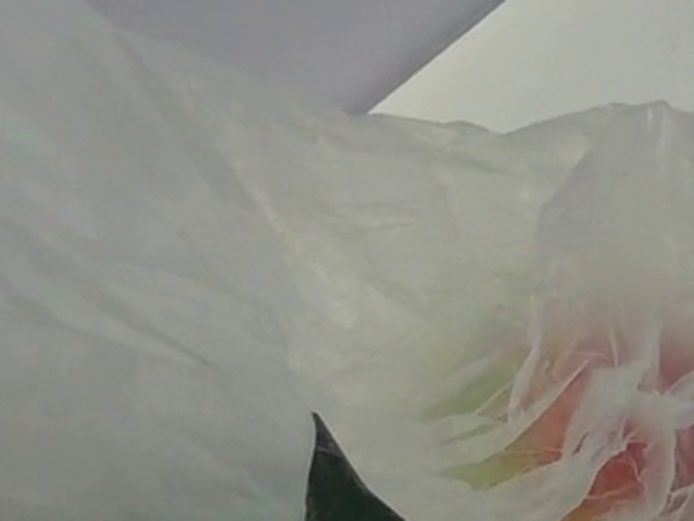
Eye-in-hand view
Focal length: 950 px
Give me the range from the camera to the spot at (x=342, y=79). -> The camera is 77.3 centimetres from the spot at (x=342, y=79).
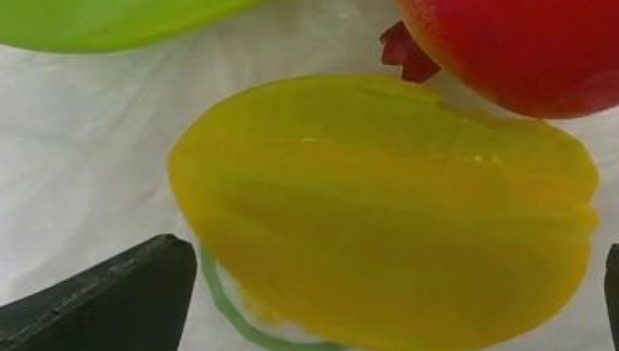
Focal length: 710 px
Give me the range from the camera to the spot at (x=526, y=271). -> The camera is 14.9 centimetres from the spot at (x=526, y=271).
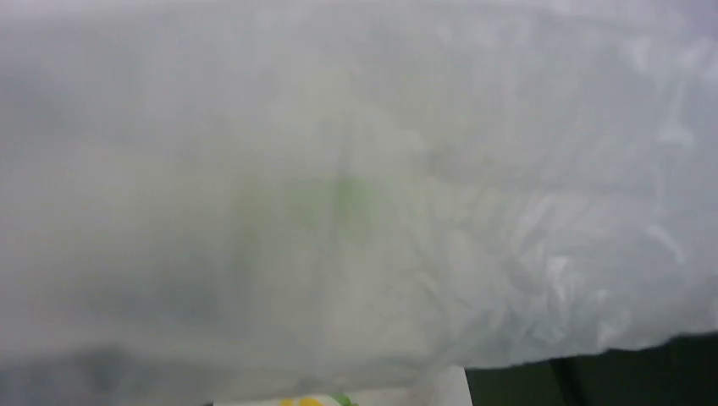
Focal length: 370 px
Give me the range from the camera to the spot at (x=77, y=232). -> The camera is 18.0 centimetres from the spot at (x=77, y=232).
